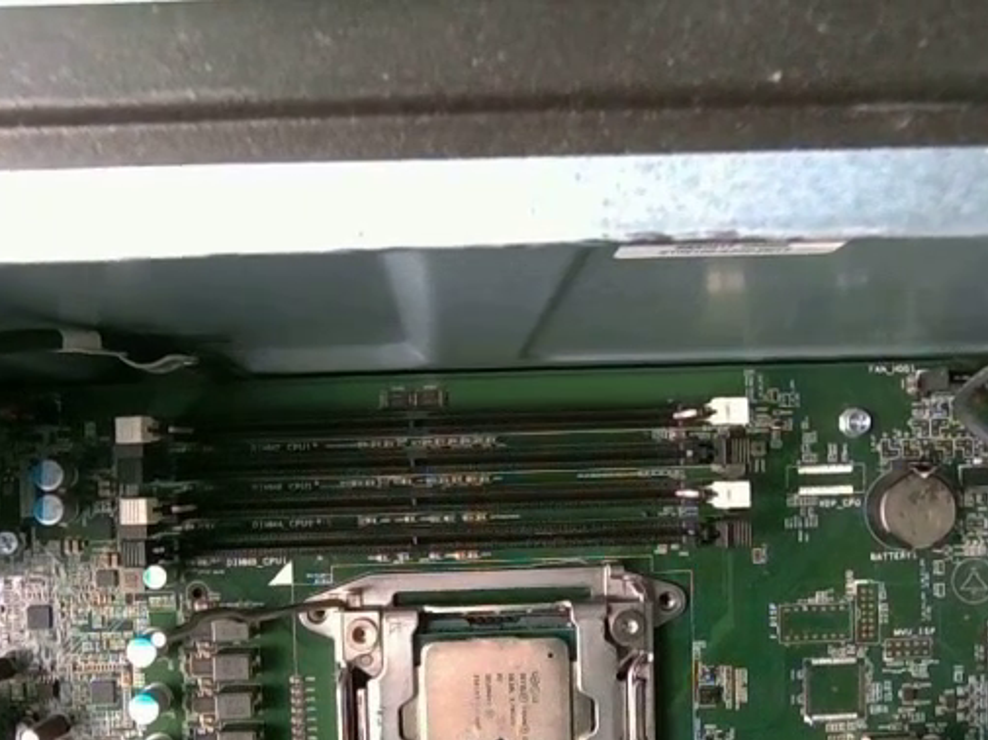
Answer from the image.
[request] what is distance of the cpu cover to the camera
Report lengths in inches.
[reply] 7.9
[request] what is distance of the coin battery to the camera
Report lengths in inches.
[reply] 8.0
[request] Quick check: width of the coin battery? Report lengths in inches.
[reply] 1.0
[request] If you stretched a string from the cpu cover at x=392, y=695 straight to the coin battery at x=912, y=509, how long would it be? Report lengths in inches.
[reply] 5.7
